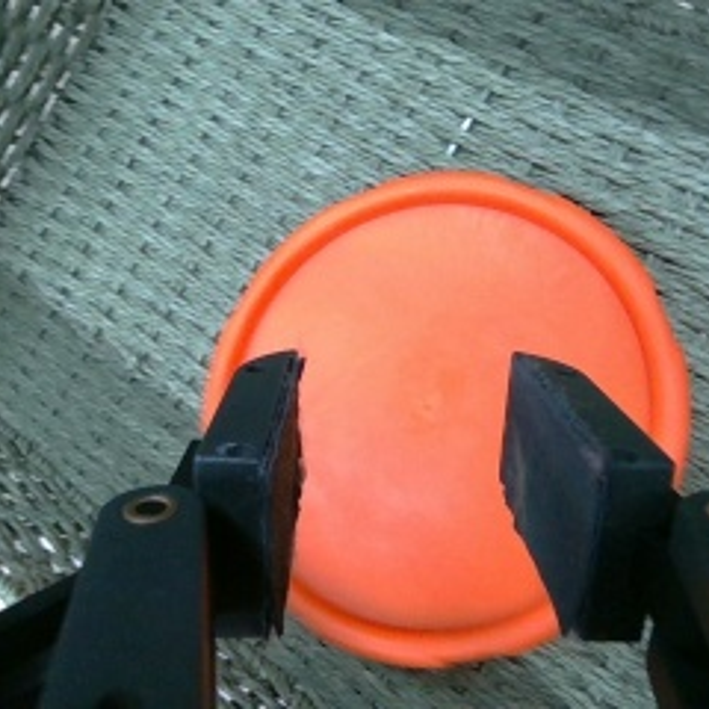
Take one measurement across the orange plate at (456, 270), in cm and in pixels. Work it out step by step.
Actual span ≈ 14.4 cm
Edges: (357, 195), (556, 633)
Span in the image = √((556 − 357)² + (633 − 195)²) = 481 px
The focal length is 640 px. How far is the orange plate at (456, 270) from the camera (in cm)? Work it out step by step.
Distance from the camera = focal length × actual span ÷ span in the image = 640 × 14.4 ÷ 481 = 19.2 cm
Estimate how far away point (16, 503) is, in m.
0.233
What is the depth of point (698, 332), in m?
0.189
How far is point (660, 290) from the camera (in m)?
0.194
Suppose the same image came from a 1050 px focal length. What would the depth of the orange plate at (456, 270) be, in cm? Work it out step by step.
Distance from the camera = focal length × actual span ÷ span in the image = 1050 × 14.4 ÷ 481 = 31.4 cm
